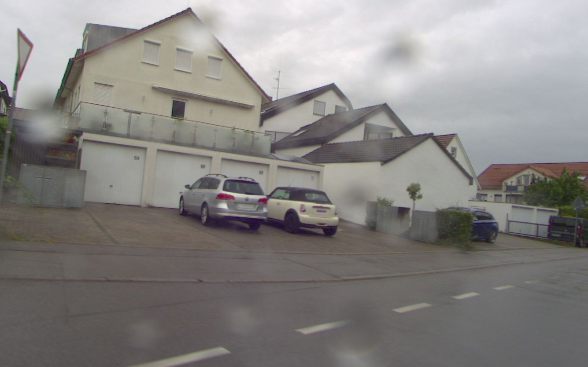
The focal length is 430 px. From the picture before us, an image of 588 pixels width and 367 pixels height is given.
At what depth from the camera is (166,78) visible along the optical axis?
22.3 metres

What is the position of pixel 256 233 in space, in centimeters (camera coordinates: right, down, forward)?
(-108, 138, 1235)

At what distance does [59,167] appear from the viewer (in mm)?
12394

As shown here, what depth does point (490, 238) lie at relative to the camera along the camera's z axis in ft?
67.6

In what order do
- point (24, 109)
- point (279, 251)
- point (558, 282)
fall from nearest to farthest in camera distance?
point (279, 251) < point (558, 282) < point (24, 109)

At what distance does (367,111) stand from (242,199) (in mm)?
22433

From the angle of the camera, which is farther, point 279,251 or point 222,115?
point 222,115

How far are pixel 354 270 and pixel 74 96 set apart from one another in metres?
22.2

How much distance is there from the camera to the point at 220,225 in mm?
13285

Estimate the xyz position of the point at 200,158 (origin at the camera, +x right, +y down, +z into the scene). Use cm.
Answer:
(-394, -100, 1792)

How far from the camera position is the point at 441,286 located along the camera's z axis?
848 cm

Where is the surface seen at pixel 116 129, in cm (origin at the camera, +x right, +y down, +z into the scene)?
(-697, -205, 1638)

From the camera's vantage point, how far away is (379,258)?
1064cm

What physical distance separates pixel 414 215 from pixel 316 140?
13917 millimetres

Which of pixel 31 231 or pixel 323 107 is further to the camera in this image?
pixel 323 107

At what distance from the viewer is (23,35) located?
260 inches

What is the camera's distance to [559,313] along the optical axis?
25.2 ft

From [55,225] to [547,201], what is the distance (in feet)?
148

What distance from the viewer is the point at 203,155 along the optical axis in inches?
703

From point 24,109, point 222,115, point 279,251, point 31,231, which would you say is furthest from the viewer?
point 24,109

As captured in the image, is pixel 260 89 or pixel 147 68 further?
pixel 260 89

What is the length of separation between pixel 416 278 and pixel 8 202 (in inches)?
432

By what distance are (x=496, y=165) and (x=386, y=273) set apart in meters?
71.2
